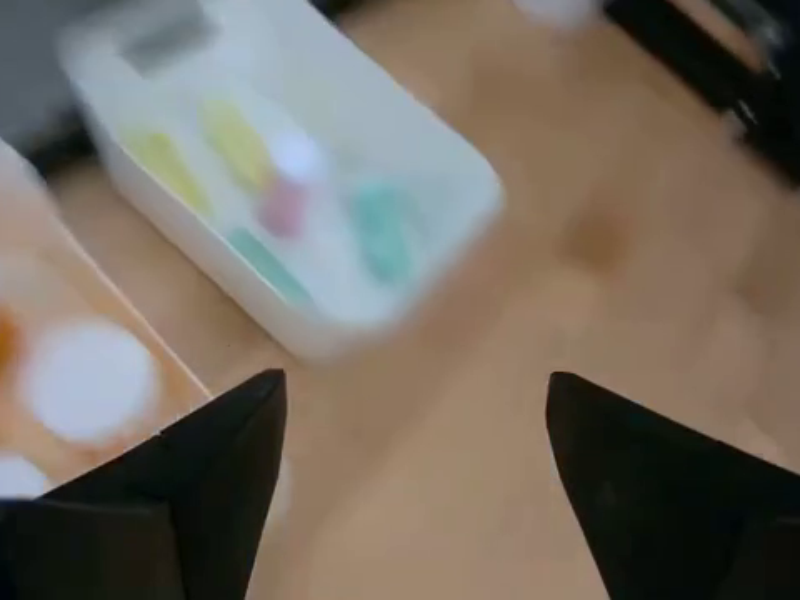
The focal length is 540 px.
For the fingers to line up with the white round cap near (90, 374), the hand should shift 107 millimetres left.
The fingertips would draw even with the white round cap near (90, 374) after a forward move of 70 millimetres.
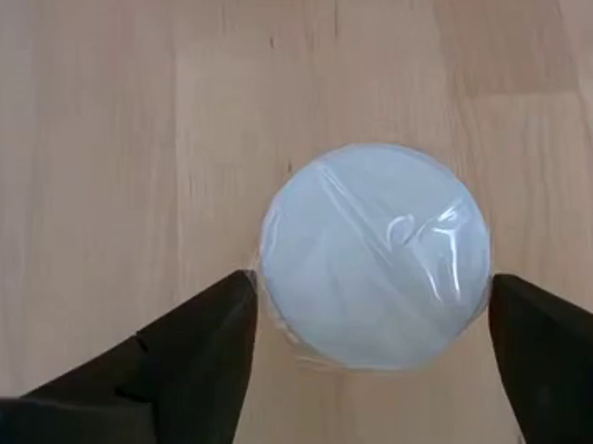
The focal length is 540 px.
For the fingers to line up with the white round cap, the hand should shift 1 millimetre left.
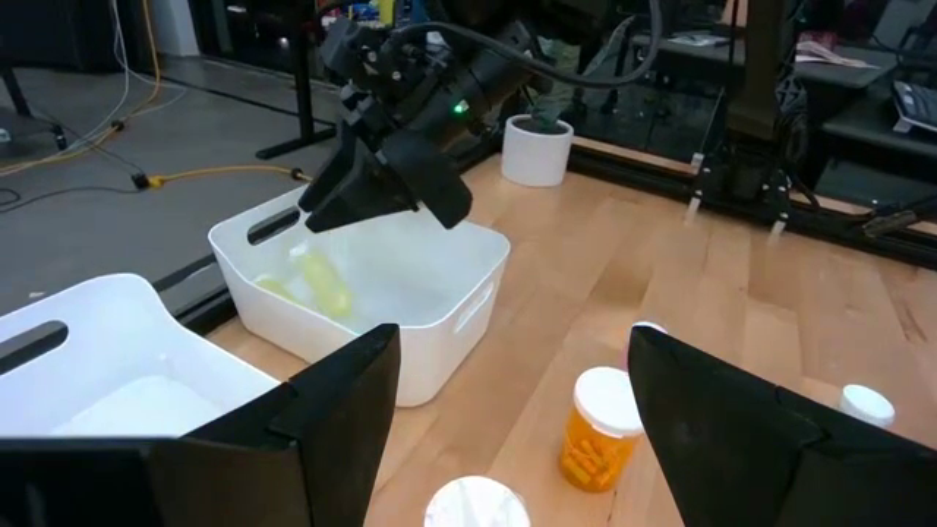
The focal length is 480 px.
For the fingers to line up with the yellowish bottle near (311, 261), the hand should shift 158 millimetres left.
